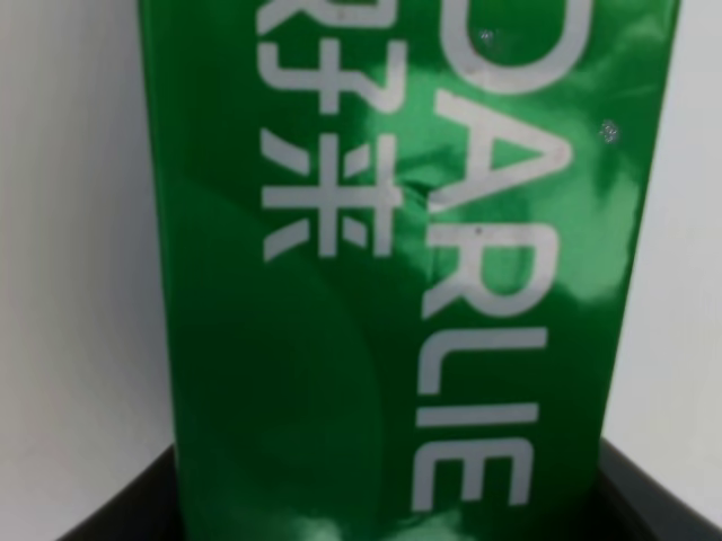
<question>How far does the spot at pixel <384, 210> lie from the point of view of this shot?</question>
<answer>7.1 cm</answer>
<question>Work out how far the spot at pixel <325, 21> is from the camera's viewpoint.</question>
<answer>6.5 cm</answer>
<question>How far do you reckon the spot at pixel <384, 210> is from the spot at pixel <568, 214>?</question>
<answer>2.0 cm</answer>
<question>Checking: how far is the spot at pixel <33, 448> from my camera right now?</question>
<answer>13.2 cm</answer>
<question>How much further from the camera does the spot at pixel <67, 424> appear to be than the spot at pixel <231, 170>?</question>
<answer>6.3 cm</answer>
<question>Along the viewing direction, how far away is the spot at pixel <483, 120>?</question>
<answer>6.9 cm</answer>
